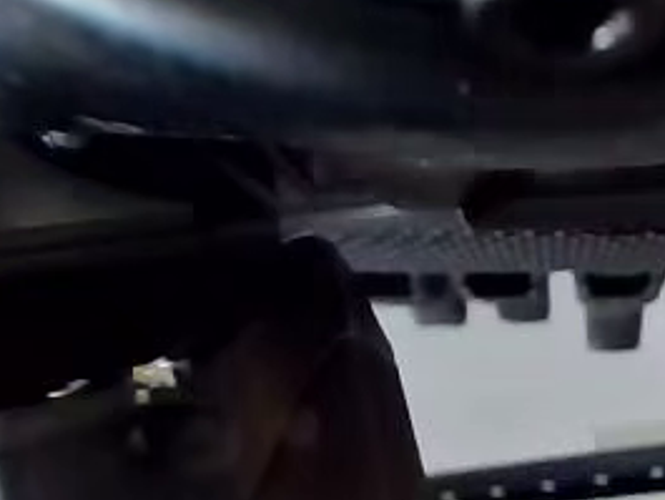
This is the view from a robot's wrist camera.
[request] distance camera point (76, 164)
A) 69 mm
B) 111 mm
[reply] A) 69 mm
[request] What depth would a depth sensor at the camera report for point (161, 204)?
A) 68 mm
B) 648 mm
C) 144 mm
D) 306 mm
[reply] A) 68 mm
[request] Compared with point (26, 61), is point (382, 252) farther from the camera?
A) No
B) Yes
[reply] B) Yes
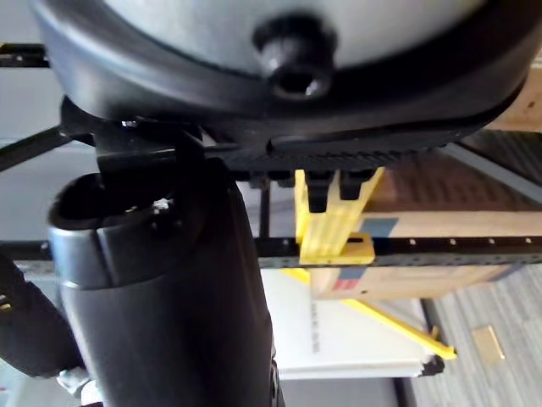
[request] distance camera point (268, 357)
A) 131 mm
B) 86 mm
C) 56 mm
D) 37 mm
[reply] B) 86 mm
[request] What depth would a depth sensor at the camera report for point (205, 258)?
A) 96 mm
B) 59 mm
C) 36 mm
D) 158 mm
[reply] B) 59 mm
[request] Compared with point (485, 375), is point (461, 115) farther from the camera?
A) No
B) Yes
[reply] A) No
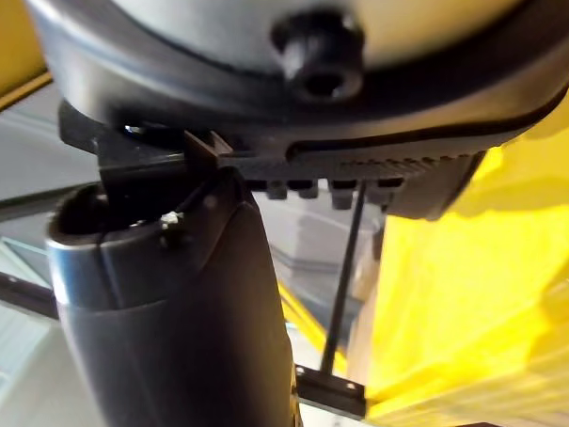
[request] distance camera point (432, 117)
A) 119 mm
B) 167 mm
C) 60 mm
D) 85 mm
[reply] C) 60 mm
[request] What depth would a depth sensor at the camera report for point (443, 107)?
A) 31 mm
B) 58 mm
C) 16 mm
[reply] B) 58 mm
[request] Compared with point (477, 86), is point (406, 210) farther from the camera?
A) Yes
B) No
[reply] A) Yes
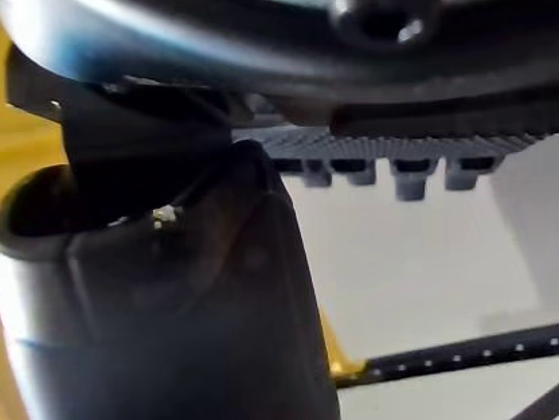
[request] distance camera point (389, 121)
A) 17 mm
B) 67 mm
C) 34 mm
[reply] B) 67 mm
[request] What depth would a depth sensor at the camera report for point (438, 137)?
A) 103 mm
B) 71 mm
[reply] B) 71 mm
